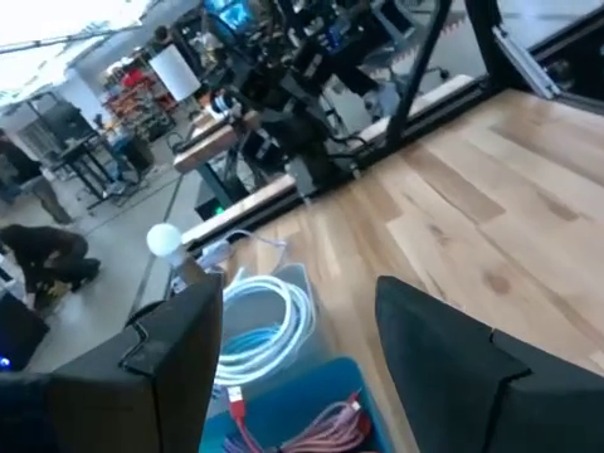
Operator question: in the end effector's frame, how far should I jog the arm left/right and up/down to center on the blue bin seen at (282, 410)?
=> It's 0.5 cm to the right and 26.1 cm down in the gripper's frame.
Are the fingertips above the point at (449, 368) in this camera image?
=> Yes.
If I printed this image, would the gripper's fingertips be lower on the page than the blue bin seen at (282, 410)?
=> No.
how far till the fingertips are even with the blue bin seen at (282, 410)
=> 23.2 cm or so.
